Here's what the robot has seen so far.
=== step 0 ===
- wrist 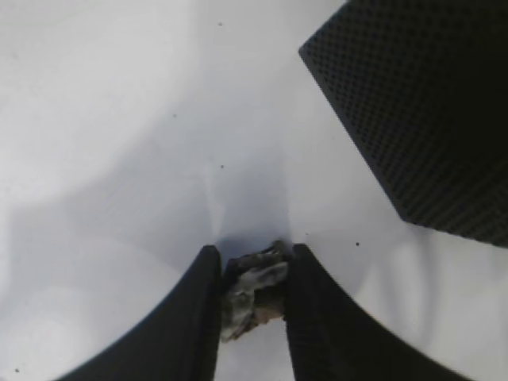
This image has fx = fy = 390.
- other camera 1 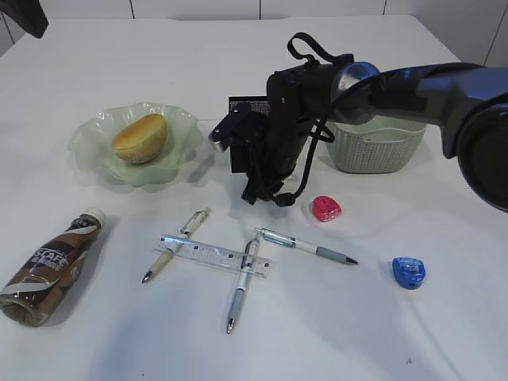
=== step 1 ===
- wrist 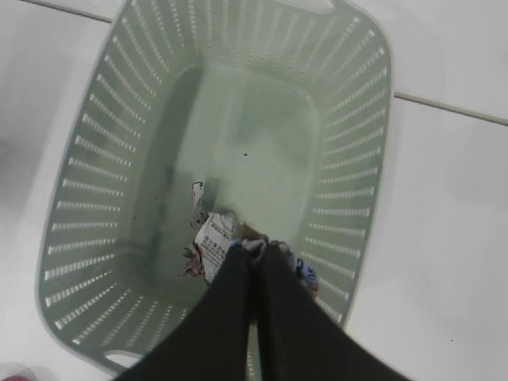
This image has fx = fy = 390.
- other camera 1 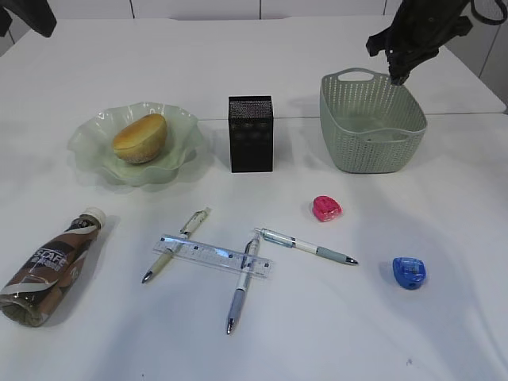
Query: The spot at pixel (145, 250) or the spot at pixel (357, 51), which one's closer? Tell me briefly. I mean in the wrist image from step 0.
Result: The spot at pixel (357, 51), by the look of it.
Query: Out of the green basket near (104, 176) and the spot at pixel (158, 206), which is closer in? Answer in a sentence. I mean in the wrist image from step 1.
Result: I'd say the green basket near (104, 176).
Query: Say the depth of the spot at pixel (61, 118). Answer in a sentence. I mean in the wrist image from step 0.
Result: The depth is 4.6 inches.
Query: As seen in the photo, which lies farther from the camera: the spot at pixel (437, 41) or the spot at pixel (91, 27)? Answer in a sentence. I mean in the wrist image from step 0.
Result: It's the spot at pixel (91, 27).
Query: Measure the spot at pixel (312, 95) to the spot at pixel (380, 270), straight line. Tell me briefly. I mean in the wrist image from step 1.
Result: Estimated: 5.6 inches.
